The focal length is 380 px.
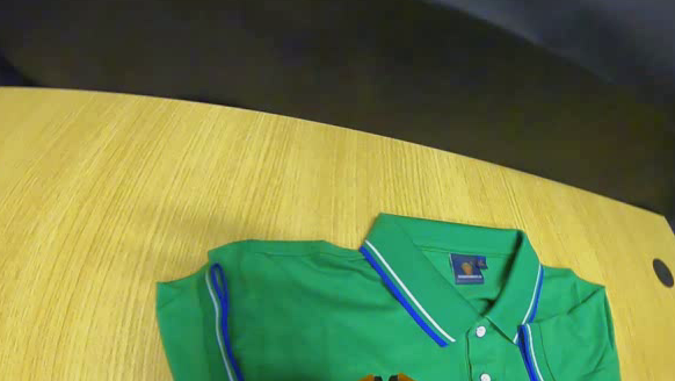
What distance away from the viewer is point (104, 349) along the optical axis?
0.17m

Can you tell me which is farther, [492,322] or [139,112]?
[139,112]

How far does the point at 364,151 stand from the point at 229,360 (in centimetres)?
23.6

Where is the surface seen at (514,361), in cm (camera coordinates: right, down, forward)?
(12.4, 13.7, 21.6)

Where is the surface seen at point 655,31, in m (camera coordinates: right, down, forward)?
(0.264, -0.173, 0.205)

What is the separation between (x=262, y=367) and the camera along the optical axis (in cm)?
18.6

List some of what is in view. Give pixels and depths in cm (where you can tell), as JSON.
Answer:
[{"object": "green polo shirt", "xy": [302, 329], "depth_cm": 20.8}, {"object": "wooden table", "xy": [34, 295]}]

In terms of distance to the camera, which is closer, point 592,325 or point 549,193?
point 592,325

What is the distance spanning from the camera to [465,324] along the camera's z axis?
0.751ft

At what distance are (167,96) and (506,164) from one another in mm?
367

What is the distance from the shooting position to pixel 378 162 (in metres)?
0.34

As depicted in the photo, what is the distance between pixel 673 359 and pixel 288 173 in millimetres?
469

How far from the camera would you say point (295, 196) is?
11.25 inches

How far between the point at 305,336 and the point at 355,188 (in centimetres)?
14.7

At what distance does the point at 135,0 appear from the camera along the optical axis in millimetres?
244

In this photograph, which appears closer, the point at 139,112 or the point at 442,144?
the point at 139,112

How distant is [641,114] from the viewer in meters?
0.29

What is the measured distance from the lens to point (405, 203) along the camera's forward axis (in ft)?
1.01
